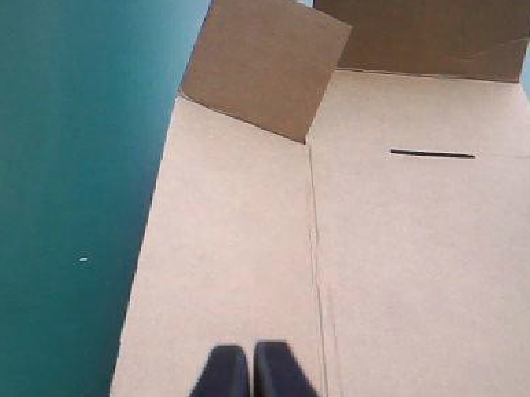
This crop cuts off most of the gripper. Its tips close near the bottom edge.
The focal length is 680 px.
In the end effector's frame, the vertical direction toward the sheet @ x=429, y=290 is down.
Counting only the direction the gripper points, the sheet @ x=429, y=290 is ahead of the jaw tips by 24 cm.
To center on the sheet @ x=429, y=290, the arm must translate right.
